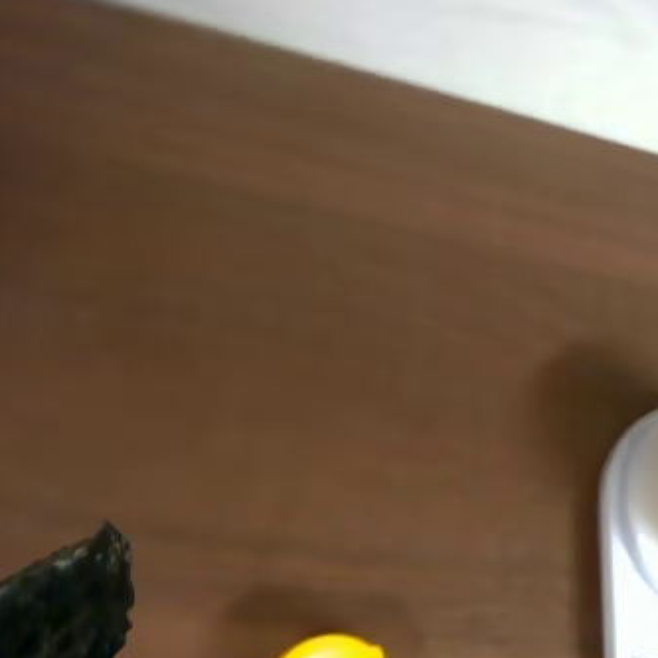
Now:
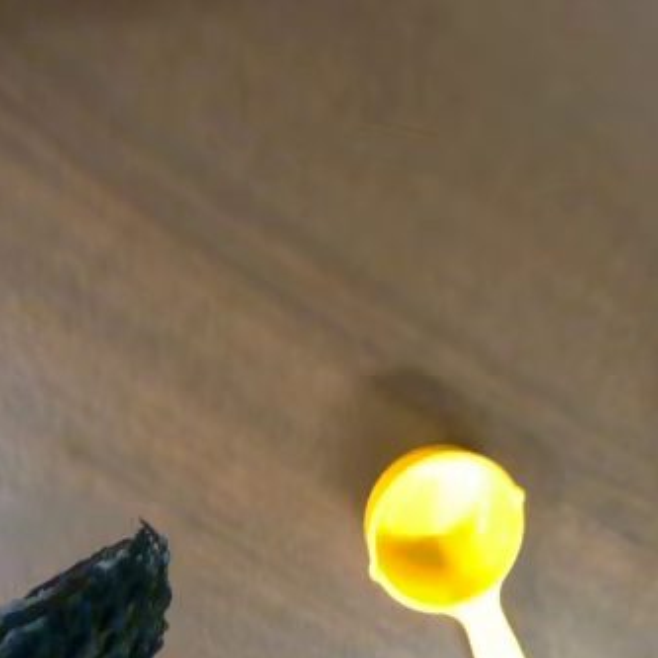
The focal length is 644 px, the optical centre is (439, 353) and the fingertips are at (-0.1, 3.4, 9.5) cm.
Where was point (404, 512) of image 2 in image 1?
out of view
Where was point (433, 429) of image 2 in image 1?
[293, 630]
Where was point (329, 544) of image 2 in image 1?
out of view
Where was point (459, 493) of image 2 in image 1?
out of view
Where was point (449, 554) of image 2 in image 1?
out of view
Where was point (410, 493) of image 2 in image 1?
out of view
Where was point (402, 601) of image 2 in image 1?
out of view
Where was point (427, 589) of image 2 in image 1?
out of view
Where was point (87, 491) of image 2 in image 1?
out of view
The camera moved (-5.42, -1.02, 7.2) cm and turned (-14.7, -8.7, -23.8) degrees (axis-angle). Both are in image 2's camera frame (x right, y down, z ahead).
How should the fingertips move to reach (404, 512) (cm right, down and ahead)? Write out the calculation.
Match in image 1: out of view, so can't triangulate
Depth ≈ 27.5 cm
Right of the camera = (x − centre x) × depth / focal length = (404 − 439) × 27.5 / 644 = -1.5 cm
Down from the camera = (y − centre y) × depth / focal length = (512 − 353) × 27.5 / 644 = 6.8 cm
Offset = (right, down, depth) − fingertips = (-1.5, 6.8, 27.5) − (-0.1, 3.4, 9.5) = (-1.4, 3.4, 18.0) cm
Between the fingers? no
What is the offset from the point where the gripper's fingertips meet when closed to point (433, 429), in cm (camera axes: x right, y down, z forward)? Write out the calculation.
Match in image 1: (293, 630)
Lens distortion: small
Without the rotation = (293, 630) rotated by (14.7, 8.7, 23.8) degrees = (339, 395)
Shift in x = 339 − 433 = -94 px
Pixels from centre = 339 − 439 = -100 px
Depth = (focal length × move right − pixels from centre × move ahead) / shift = (644 × (-5.42) − (-100) × 7.2) / (-94) = (-3490.48 − (-720)) / (-94) = -2770.48 / (-94) = 29.5 cm
Right of the camera = (x − centre x) × depth / focal length = (433 − 439) × 29.5 / 644 = -0.3 cm
Down from the camera = (y − centre y) × depth / focal length = (429 − 353) × 29.5 / 644 = 3.5 cm
Offset = (right, down, depth) − fingertips = (-0.3, 3.5, 29.5) − (-0.1, 3.4, 9.5) = (-0.2, 0.1, 20.0) cm
Between the fingers? no
